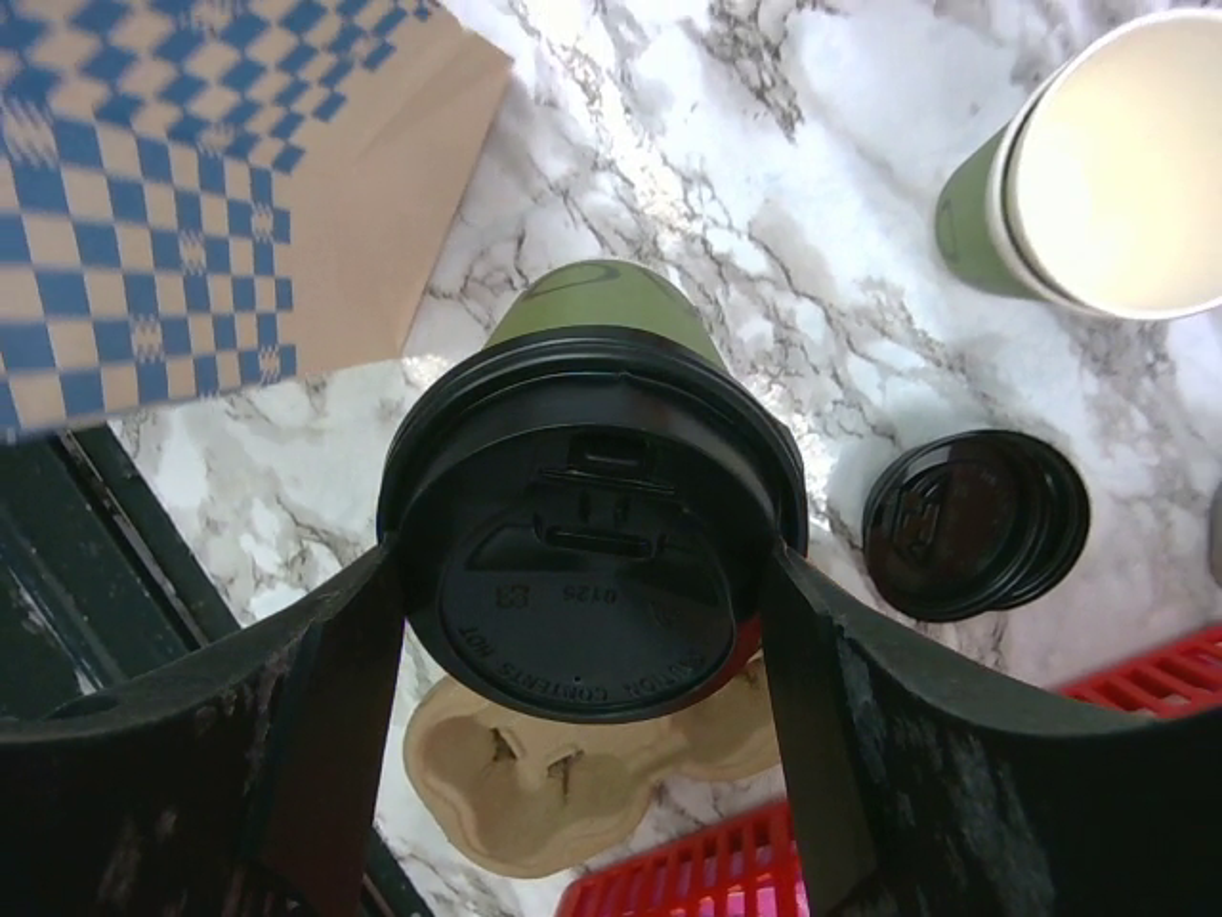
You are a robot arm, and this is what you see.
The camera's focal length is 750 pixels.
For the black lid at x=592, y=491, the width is 2.9 inches.
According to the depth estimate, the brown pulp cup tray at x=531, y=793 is 15.2 inches from the camera.
